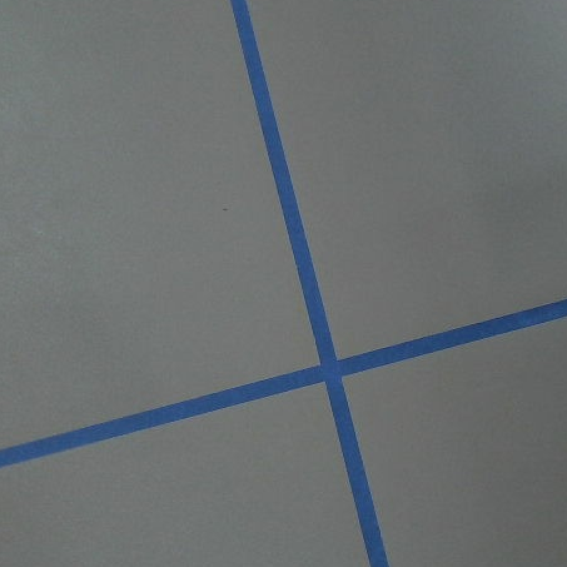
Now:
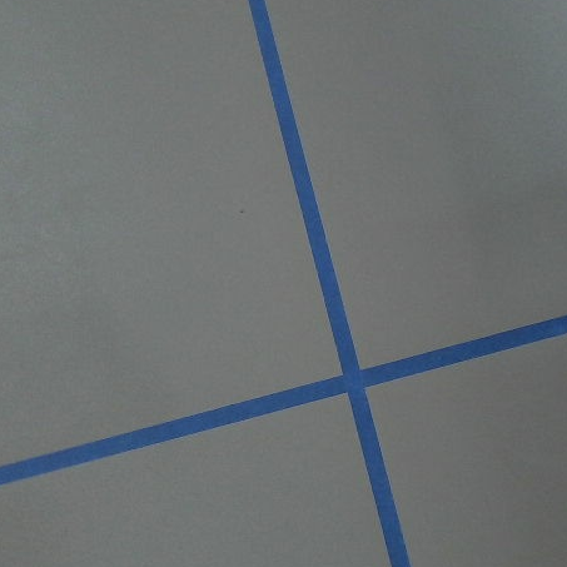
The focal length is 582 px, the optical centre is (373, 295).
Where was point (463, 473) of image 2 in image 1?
[434, 458]
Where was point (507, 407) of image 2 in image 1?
[477, 395]
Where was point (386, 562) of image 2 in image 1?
[360, 542]
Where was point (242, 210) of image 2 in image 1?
[224, 208]
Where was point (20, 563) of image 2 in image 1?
[13, 544]
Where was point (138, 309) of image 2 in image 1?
[125, 303]
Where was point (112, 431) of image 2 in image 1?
[100, 418]
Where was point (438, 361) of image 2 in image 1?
[411, 351]
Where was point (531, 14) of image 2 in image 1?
[502, 19]
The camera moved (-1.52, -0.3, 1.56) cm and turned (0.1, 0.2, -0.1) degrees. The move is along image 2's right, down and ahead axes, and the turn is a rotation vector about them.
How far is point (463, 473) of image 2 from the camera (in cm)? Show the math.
In image 1: (434, 458)
Lens distortion: small
Corrected for the turn = (434, 458) rotated by (-0.1, -0.2, 0.1) degrees = (432, 459)
Shift in x = 432 - 463 = -31 px
Pixels from centre = 432 - 373 = 59 px
Depth = (focal length · move right - pixels from centre · move ahead) / shift = (582 · (-1.52) - 59 · 1.56) / (-31) = (-884.64 - 92.04) / (-31) = -976.68 / (-31) = 31.5 cm
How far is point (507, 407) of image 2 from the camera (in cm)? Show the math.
In image 1: (477, 395)
Lens distortion: small
Corrected for the turn = (477, 395) rotated by (-0.1, -0.2, 0.1) degrees = (475, 396)
Shift in x = 475 - 507 = -32 px
Pixels from centre = 475 - 373 = 102 px
Depth = (focal length · move right - pixels from centre · move ahead) / shift = (582 · (-1.52) - 102 · 1.56) / (-32) = (-884.64 - 159.12) / (-32) = -1043.76 / (-32) = 32.6 cm
